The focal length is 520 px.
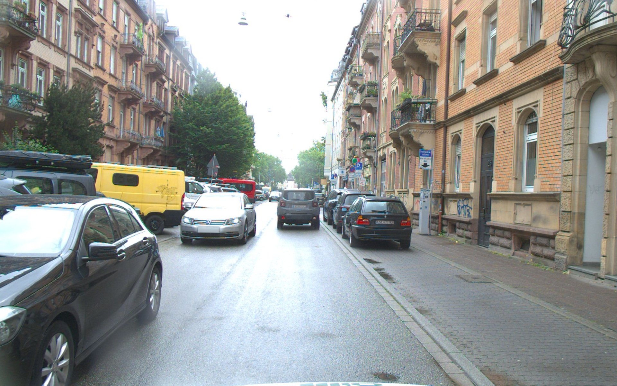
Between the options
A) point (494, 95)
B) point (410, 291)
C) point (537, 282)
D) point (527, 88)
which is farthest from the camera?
point (494, 95)

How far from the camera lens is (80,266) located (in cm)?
406

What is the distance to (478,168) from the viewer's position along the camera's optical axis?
16.6 m

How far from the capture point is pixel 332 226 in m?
23.2

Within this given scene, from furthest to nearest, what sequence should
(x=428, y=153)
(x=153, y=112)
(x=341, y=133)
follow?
(x=341, y=133), (x=153, y=112), (x=428, y=153)

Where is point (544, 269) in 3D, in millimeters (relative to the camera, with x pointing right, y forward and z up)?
(4746, 10660, -1563)

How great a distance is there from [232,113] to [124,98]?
49.4 ft

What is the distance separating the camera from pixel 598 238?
10.6m

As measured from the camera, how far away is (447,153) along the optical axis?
64.8 ft

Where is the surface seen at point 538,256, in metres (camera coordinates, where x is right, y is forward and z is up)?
(5.20, 11.97, -1.47)

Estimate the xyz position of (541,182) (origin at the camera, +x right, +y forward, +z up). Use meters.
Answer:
(5.36, 12.19, 0.17)

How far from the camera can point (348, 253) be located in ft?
42.7

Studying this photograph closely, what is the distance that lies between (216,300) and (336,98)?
70233 mm

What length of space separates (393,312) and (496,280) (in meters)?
3.49

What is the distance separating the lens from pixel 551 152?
11.8 m

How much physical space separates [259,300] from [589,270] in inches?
260

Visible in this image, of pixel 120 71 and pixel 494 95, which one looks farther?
pixel 120 71

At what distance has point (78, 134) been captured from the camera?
2537 centimetres

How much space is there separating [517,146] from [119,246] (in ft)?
37.4

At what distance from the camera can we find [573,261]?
34.7 feet

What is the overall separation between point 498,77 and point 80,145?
20.7 meters

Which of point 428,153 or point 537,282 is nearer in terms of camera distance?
point 537,282

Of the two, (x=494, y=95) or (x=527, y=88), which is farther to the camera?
(x=494, y=95)
